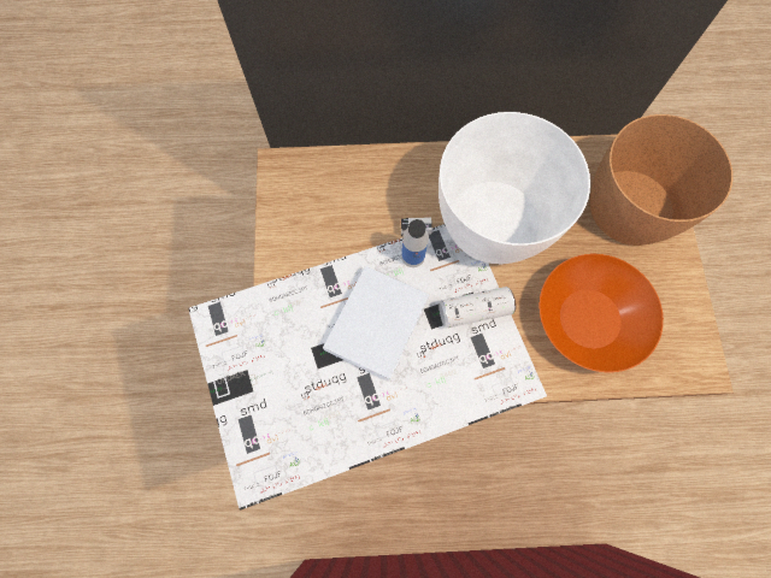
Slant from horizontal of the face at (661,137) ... 85°
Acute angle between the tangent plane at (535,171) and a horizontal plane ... 75°
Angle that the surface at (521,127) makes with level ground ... 87°
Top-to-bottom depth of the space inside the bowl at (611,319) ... 0.053 m
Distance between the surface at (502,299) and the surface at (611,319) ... 0.219 m
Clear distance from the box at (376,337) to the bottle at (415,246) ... 0.044 m
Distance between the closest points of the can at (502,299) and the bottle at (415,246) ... 0.087 m
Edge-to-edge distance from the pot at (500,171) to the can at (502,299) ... 0.043 m
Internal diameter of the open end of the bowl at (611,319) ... 0.217 m
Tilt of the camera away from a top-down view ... 18°
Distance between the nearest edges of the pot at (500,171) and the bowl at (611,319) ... 0.041 m
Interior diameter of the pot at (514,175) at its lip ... 0.249 m
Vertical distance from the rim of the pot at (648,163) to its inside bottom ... 0.158 m
